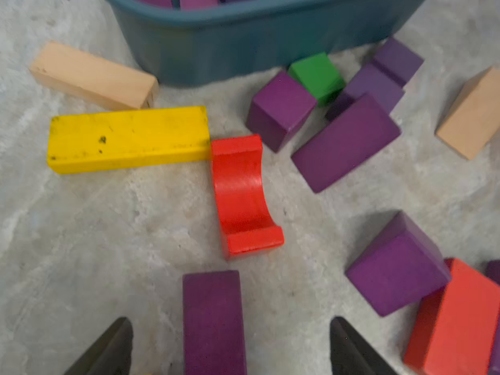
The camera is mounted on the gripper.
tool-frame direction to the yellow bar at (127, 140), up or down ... up
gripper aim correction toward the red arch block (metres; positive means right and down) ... (0.01, -0.01)
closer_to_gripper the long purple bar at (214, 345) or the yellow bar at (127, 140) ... long purple bar
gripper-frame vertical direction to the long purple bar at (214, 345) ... down
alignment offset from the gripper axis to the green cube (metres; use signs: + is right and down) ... (0.06, -0.06)
